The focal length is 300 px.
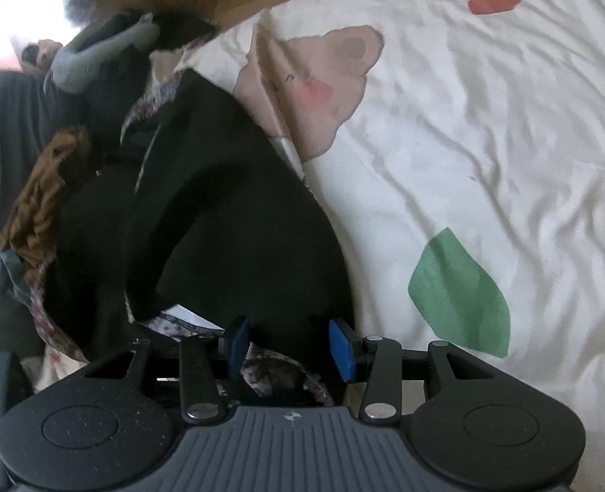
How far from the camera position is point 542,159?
0.149 m

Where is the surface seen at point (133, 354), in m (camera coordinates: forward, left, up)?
(0.076, 0.050, -0.032)

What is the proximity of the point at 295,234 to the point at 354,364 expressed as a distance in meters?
0.096

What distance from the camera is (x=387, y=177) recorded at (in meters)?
0.205

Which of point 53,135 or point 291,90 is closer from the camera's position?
point 291,90

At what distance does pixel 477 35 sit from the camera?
0.625 feet

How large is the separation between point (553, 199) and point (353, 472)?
0.624ft

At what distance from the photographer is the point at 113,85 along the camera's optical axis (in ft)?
1.382

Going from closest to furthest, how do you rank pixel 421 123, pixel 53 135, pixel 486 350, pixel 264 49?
1. pixel 486 350
2. pixel 421 123
3. pixel 264 49
4. pixel 53 135

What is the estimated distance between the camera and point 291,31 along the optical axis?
0.319 meters

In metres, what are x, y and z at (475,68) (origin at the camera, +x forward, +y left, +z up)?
(0.187, -0.141, 0.145)

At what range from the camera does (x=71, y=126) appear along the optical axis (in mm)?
481

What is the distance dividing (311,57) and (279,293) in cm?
25.7

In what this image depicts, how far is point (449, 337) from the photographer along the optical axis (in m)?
0.158

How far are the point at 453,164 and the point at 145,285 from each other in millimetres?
240

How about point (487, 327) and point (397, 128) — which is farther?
point (397, 128)

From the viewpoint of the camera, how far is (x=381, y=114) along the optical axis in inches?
8.74

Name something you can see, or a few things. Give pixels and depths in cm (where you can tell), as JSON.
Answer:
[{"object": "black garment", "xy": [216, 228]}, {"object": "bed", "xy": [480, 138], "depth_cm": 17.6}]
